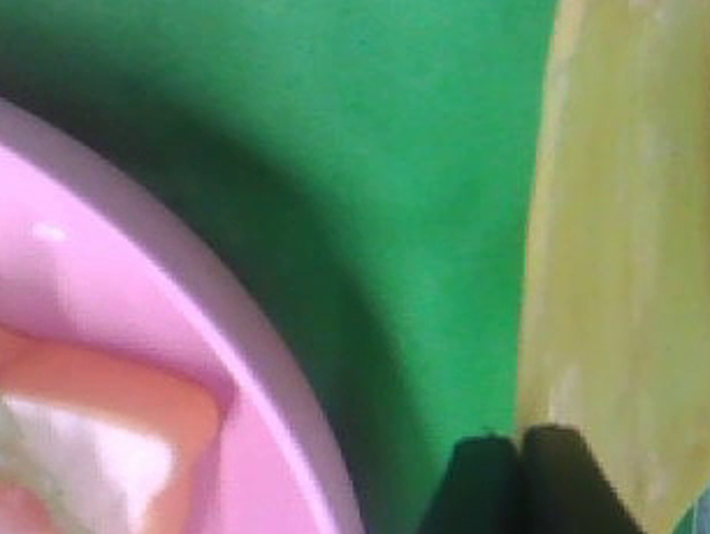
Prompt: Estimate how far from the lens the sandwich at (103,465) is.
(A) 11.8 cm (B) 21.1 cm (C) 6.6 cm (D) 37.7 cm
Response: (B)

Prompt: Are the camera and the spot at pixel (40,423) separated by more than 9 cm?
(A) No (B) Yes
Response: (B)

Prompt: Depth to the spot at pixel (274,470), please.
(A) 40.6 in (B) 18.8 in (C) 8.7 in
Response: (C)

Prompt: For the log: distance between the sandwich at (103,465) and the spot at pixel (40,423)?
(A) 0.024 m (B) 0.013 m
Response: (B)

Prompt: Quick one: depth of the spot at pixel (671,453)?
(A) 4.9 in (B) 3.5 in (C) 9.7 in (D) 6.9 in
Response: (D)

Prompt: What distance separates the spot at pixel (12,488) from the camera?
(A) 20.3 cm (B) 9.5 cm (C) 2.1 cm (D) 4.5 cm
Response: (A)

